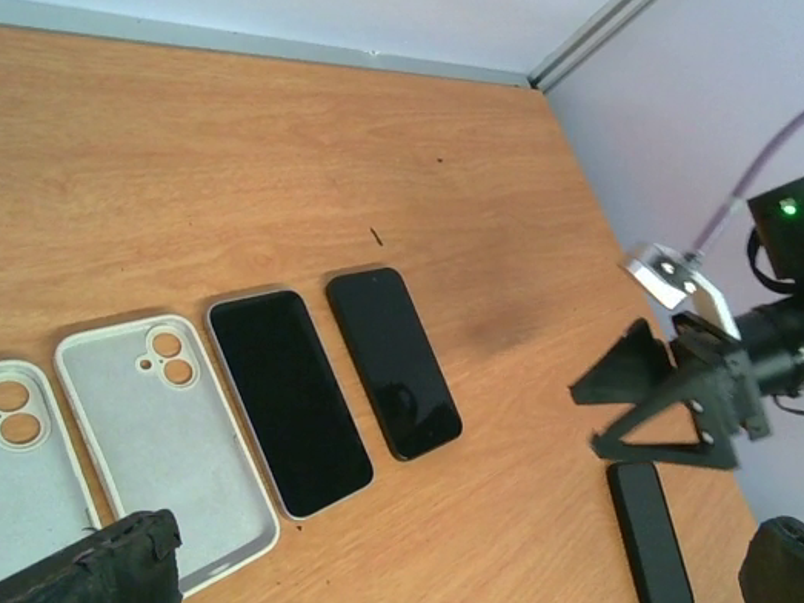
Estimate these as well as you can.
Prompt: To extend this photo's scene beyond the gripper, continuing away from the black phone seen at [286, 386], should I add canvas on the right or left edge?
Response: Right.

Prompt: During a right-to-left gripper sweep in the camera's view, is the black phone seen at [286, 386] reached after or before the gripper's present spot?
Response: After.

